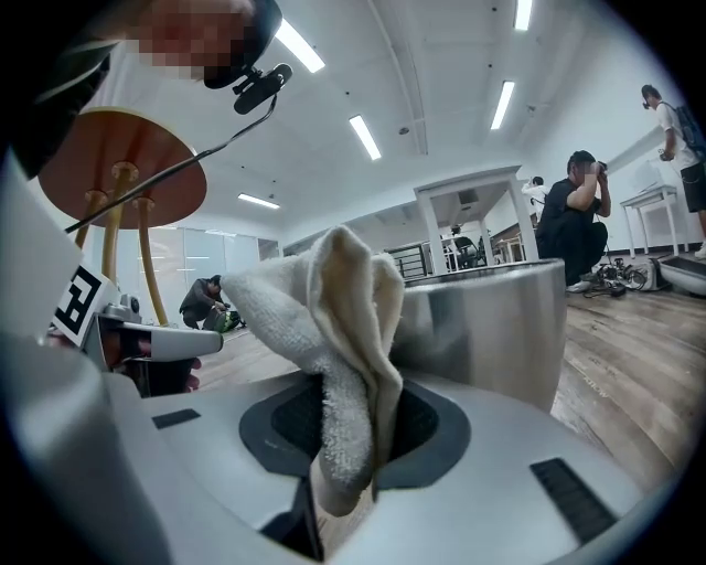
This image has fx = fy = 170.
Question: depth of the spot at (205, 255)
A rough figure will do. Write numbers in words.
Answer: Three hundred twenty-three centimetres

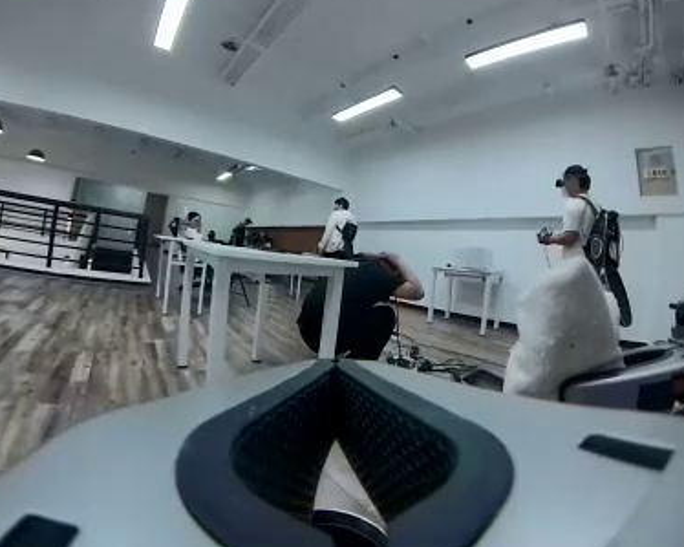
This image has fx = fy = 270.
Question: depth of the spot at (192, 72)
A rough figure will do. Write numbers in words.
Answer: Three hundred twenty-three centimetres

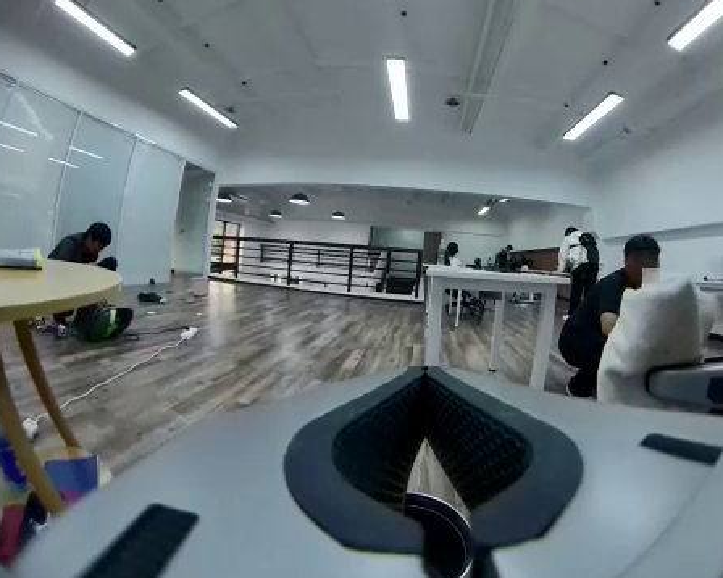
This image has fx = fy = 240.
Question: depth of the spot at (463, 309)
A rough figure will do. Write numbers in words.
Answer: Three hundred seventy-six centimetres

